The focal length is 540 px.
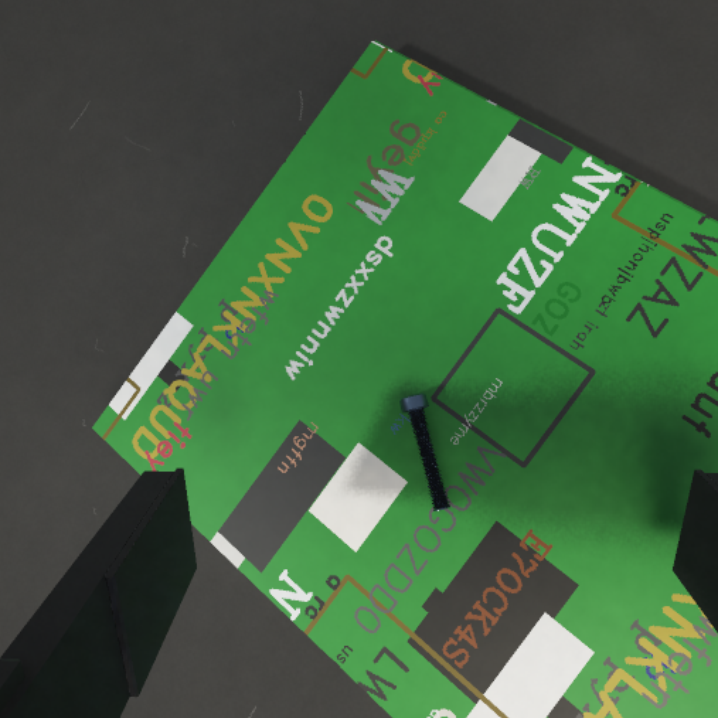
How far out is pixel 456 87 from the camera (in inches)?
5.20

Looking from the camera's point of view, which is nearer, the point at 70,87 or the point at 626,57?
the point at 626,57

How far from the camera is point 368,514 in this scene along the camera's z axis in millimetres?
122

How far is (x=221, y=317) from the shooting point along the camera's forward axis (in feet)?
0.46

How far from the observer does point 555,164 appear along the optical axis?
123 mm

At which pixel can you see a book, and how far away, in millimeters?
(531, 414), 116 millimeters

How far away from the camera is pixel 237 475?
5.18 inches

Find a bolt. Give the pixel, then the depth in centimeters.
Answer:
(425,448), 11.6 centimeters

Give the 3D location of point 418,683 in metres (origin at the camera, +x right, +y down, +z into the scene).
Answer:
(0.013, 0.068, 0.114)

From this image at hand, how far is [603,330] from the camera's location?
4.53 inches

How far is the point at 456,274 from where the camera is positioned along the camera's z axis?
125mm

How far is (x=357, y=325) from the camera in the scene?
0.13 meters

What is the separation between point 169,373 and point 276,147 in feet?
0.23

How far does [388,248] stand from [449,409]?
4.1 cm

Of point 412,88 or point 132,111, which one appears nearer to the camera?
point 412,88

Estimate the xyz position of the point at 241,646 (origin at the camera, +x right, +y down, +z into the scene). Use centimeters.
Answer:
(-2.9, 7.1, 13.4)

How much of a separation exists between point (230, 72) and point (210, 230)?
4.9 centimetres

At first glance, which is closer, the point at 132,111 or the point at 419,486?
the point at 419,486

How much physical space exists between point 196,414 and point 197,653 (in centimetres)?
6.0
